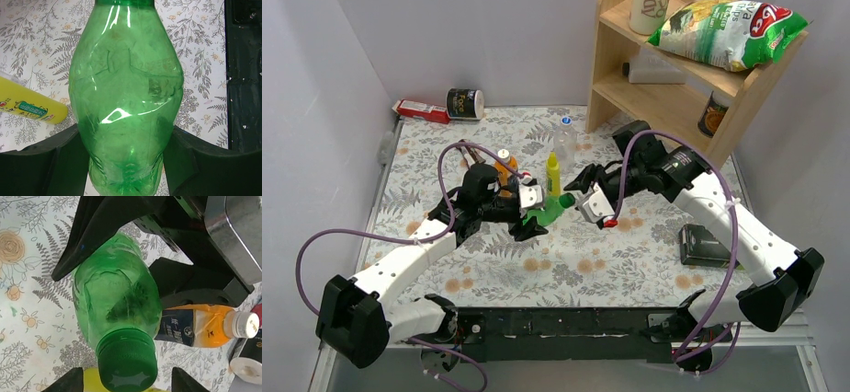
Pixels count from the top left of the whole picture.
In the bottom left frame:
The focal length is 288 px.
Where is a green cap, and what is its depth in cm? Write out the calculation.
Pixel: (127, 367)
Endpoints: (98, 365), (155, 357)
Span in pixels = sqrt((155 - 98)**2 + (365 - 357)**2) = 58 px
Real span ~ 2.9 cm
Distance = focal length * real span / span in pixels = 288 * 2.9 / 58 = 14.4 cm
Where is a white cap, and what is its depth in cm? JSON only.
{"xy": [249, 324], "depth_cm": 32.2}
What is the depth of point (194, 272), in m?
0.21
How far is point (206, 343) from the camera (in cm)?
36.3
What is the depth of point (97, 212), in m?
0.17
